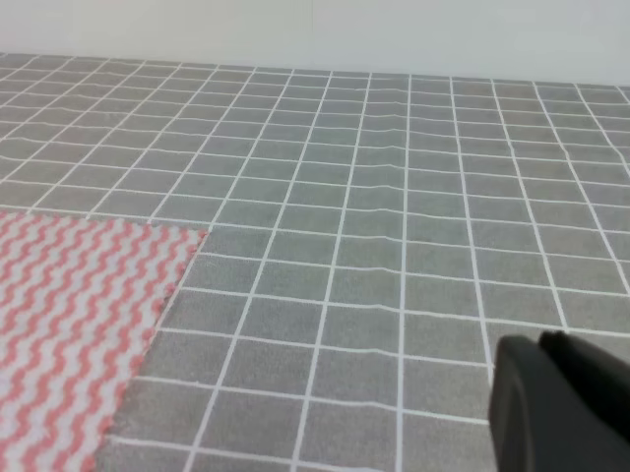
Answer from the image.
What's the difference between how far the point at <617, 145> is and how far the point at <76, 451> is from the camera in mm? 274 millimeters
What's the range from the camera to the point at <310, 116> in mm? 605 millimeters
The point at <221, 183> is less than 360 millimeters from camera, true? no
